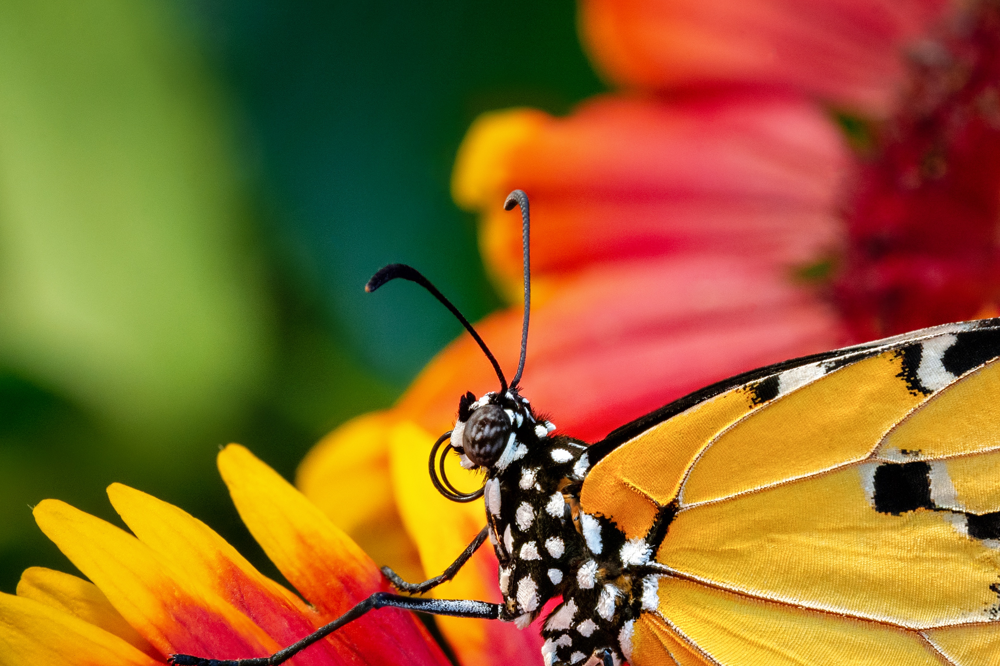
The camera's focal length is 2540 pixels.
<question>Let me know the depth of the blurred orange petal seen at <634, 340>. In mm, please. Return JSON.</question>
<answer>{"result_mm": 117}</answer>
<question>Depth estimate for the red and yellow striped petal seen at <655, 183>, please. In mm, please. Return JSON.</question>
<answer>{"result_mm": 124}</answer>
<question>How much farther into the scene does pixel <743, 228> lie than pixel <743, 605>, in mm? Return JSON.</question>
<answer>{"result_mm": 35}</answer>
